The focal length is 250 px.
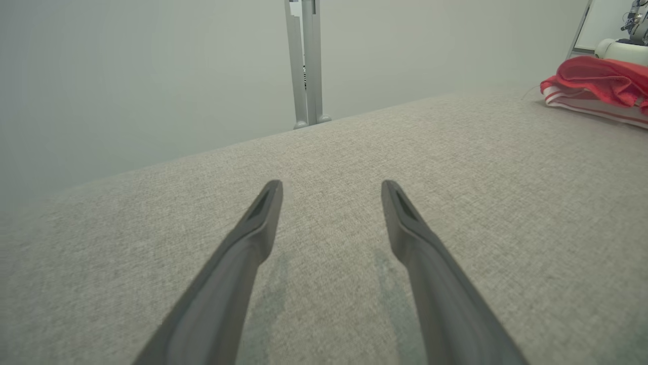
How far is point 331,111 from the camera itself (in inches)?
25.87

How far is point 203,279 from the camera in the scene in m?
0.06

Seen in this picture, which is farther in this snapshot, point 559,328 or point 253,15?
point 253,15

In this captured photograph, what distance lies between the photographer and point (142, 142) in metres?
0.47

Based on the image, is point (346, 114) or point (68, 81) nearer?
point (68, 81)

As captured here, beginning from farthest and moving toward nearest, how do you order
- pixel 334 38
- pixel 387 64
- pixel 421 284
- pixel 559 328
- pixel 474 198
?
1. pixel 387 64
2. pixel 334 38
3. pixel 474 198
4. pixel 559 328
5. pixel 421 284

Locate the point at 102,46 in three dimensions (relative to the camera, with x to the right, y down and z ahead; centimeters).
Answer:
(-35.6, -20.5, 37.7)

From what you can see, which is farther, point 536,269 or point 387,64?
point 387,64

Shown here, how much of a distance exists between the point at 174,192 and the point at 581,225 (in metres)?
0.26

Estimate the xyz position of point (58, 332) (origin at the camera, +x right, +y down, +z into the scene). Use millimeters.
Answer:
(-109, 65, 93)

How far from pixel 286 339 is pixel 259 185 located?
105 mm

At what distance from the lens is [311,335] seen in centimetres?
9.2

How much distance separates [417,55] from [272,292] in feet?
2.49

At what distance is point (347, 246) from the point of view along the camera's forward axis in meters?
0.13

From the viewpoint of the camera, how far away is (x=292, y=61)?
1.789ft

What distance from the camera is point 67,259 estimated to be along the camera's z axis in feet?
0.41

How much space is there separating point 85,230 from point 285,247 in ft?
0.41

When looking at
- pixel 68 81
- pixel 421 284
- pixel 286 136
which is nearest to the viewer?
pixel 421 284

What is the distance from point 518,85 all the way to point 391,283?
1.497 ft

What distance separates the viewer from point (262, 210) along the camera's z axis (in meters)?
0.09

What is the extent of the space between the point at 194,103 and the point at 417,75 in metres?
0.61

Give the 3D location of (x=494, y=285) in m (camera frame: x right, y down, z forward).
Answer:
(0.075, 0.049, 0.106)

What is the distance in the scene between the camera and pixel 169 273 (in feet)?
0.38
